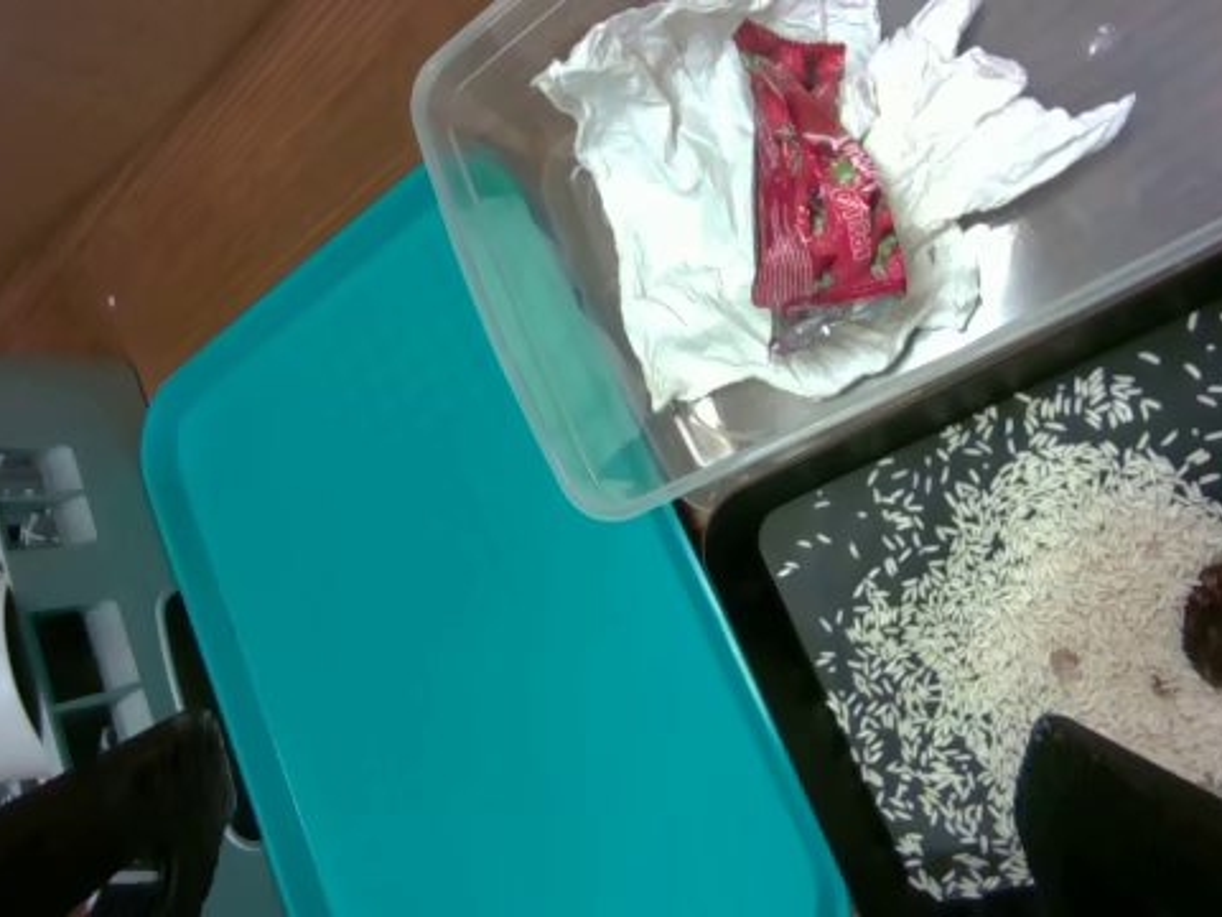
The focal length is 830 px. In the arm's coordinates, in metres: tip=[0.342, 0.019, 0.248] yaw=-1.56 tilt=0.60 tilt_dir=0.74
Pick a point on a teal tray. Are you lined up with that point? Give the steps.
Teal tray: pixel (510, 752)
Where the gripper would land if lowered straight down: (888, 549)
Error right in the image ≈ -0.174 m
Error up in the image ≈ -0.108 m
Image right, in the arm's axes = (cos(yaw), sin(yaw)) = (cos(-1.56), sin(-1.56)) = (0.011, -1.000)
Image up, in the arm's axes = (-sin(yaw), cos(yaw)) = (1.000, 0.011)
Move = error right * image right + error up * image up = -0.174 * (0.011, -1.000) + (-0.108) * (1.000, 0.011) = (-0.110, 0.173) m
Goal = tip + move = (0.342, 0.019) + (-0.110, 0.173) = (0.232, 0.192) m
Distance to move = sqrt((-0.110)^2 + 0.173^2) = 0.205 m
Lined up (within 0.02 m)? 0.205 >= 0.02, so no
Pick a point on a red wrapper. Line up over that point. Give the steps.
Red wrapper: pixel (826, 233)
Where the gripper would land if lowered straight down: (888, 549)
Error right in the image ≈ -0.016 m
Error up in the image ≈ 0.114 m
Image right, in the arm's axes = (cos(yaw), sin(yaw)) = (cos(-1.56), sin(-1.56)) = (0.011, -1.000)
Image up, in the arm's axes = (-sin(yaw), cos(yaw)) = (1.000, 0.011)
Move = error right * image right + error up * image up = -0.016 * (0.011, -1.000) + 0.114 * (1.000, 0.011) = (0.114, 0.017) m
Goal = tip + move = (0.342, 0.019) + (0.114, 0.017) = (0.456, 0.036) m
Distance to move = sqrt(0.114^2 + 0.017^2) = 0.115 m
Already lined up (within 0.02 m)? 0.115 >= 0.02, so no
